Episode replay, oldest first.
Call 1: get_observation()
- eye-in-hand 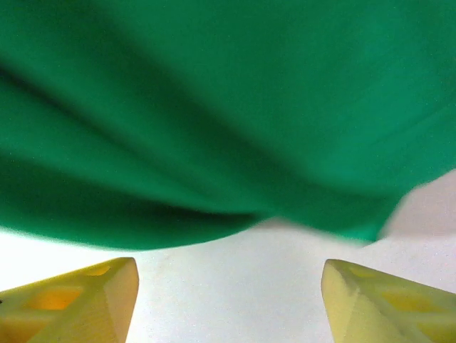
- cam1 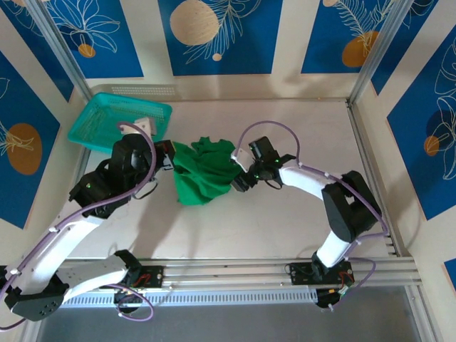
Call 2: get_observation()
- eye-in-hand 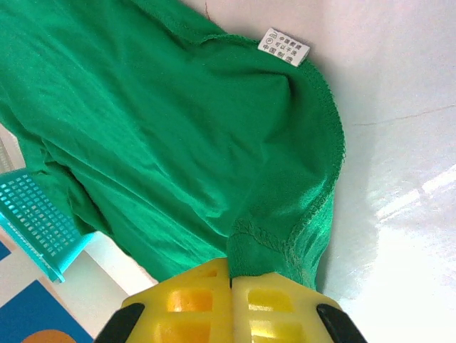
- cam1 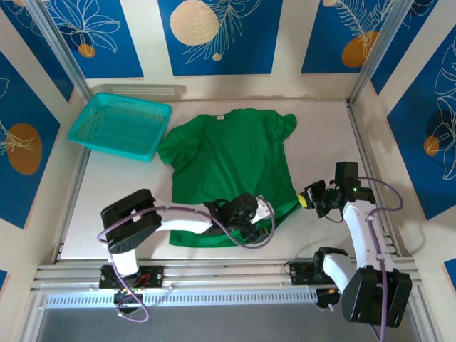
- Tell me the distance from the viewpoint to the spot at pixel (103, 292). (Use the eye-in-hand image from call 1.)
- Maybe 70 mm.
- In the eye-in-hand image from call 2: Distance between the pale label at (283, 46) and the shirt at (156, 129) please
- Just about 134 mm.
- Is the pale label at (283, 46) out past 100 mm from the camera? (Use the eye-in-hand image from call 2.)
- Yes.
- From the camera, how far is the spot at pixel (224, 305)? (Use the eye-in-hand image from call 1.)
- Its depth is about 148 mm.
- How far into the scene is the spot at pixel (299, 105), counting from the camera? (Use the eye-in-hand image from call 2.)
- 151 mm from the camera.
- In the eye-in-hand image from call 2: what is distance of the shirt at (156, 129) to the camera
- It's 238 mm away.
